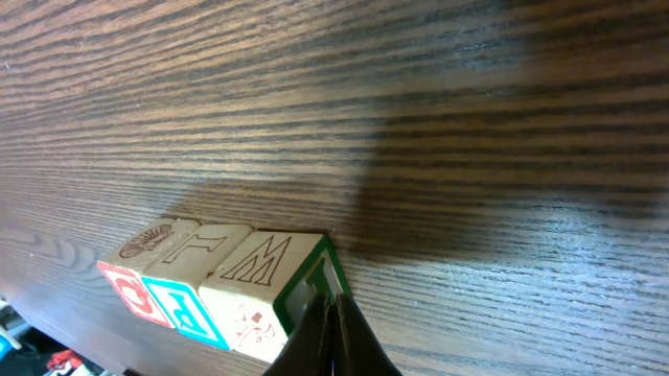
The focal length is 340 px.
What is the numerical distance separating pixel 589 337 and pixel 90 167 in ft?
0.647

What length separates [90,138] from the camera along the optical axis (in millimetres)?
143

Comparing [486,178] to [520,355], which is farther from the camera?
[520,355]

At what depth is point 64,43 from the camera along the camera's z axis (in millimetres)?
117

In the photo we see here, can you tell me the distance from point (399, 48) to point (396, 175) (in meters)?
0.029

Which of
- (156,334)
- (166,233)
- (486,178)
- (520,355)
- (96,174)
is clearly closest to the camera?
(486,178)

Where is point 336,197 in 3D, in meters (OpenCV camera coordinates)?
(0.001, 0.003, 0.095)

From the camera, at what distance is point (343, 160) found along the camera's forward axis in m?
0.087

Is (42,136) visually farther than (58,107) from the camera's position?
Yes

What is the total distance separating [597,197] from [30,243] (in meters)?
0.386

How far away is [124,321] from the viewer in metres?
0.281

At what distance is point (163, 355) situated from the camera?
0.916 ft

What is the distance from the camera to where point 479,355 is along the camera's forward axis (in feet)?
0.335

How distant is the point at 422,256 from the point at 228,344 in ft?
0.224

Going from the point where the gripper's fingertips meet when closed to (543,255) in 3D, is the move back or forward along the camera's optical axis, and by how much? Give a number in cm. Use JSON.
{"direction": "back", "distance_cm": 1.9}

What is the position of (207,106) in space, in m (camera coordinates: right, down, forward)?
(-0.037, -0.024, 0.100)

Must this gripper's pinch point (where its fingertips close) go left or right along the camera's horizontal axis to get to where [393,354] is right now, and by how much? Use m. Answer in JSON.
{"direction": "right", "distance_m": 0.023}

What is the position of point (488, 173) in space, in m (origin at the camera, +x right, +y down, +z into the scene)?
(0.033, -0.003, 0.071)

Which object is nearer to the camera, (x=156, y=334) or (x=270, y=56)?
(x=270, y=56)

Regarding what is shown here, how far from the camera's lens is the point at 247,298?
0.293ft

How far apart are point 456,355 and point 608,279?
0.053m

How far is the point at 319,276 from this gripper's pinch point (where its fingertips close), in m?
0.011

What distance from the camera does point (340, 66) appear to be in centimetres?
7.4

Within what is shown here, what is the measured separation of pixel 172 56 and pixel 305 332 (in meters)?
0.083

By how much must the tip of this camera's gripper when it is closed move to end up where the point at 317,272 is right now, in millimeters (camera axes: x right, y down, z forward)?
(-4, -9, 6)

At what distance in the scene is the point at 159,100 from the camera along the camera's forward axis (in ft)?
0.357

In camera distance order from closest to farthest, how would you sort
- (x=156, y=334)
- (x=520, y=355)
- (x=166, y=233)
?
1. (x=520, y=355)
2. (x=166, y=233)
3. (x=156, y=334)
